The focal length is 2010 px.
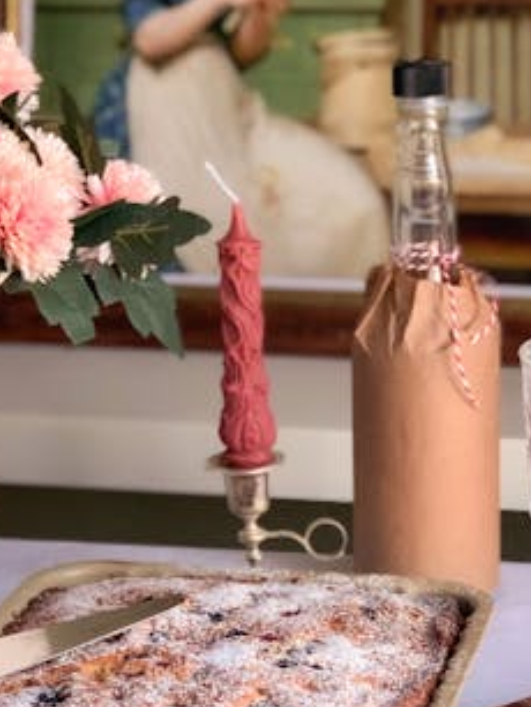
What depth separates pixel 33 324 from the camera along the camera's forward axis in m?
2.32

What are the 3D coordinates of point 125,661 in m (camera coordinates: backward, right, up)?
(-1.07, -0.07, -0.16)

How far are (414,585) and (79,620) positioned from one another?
20 cm

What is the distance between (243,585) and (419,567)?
0.17 meters

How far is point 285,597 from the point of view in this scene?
3.79ft

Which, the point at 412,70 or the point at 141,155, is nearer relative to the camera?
the point at 412,70

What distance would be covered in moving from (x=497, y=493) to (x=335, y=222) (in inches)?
36.8

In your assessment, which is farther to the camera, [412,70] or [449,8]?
[449,8]

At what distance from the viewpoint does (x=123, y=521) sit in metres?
2.34

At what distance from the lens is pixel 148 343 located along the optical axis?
7.53 ft

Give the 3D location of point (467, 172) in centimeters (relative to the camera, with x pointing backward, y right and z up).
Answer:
(-220, 22, 20)

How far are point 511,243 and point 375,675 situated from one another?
1.19 metres

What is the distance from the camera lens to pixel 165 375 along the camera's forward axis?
2.22 metres

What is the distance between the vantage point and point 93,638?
109 centimetres

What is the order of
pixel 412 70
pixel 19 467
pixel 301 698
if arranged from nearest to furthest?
pixel 301 698, pixel 412 70, pixel 19 467

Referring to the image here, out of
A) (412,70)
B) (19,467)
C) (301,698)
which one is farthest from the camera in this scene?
(19,467)

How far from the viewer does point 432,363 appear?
1292 mm

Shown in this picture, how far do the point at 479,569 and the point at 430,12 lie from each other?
3.29 feet

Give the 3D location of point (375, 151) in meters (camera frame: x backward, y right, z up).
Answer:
(-2.23, 0.12, 0.22)

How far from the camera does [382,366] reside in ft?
4.27

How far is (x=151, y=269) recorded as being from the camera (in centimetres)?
124

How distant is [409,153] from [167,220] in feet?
0.58

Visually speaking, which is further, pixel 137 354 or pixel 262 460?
pixel 137 354
